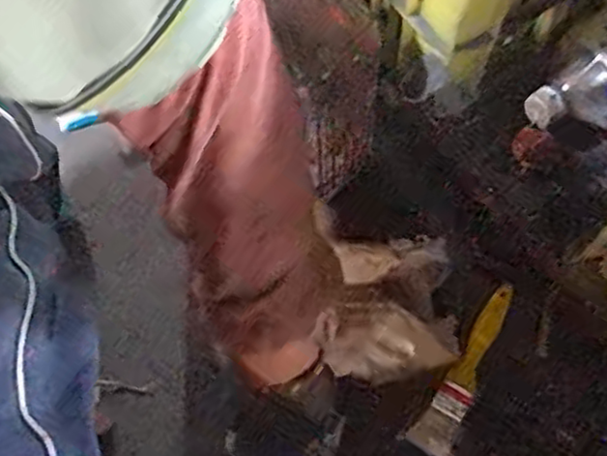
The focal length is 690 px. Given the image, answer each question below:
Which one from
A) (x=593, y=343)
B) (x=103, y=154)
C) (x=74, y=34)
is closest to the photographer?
(x=74, y=34)

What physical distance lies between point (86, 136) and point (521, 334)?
0.493 metres

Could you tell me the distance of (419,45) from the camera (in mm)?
574

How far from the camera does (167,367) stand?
0.637 m

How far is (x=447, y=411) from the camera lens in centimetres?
62.9

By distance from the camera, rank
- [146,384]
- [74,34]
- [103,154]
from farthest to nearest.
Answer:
[103,154] > [146,384] > [74,34]

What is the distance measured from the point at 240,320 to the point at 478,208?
0.963 ft

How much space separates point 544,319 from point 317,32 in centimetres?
31.2

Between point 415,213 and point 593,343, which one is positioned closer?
point 593,343

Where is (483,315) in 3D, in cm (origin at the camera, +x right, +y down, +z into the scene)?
(16.5, 8.0, 63.0)

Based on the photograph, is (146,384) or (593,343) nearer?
(593,343)

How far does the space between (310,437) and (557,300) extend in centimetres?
25.0

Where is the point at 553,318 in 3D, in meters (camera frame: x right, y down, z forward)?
(0.216, 0.078, 0.594)

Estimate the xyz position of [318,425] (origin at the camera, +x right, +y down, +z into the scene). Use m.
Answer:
(0.014, 0.180, 0.633)

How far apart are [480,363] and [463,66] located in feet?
0.878

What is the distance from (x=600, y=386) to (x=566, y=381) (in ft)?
0.093

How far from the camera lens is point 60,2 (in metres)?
0.225

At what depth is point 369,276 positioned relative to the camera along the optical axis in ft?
1.980

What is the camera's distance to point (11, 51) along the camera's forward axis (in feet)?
0.759

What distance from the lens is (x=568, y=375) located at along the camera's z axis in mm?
588

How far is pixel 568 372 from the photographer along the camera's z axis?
0.587 m

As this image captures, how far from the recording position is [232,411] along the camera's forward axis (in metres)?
0.632

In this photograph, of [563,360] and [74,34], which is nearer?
[74,34]
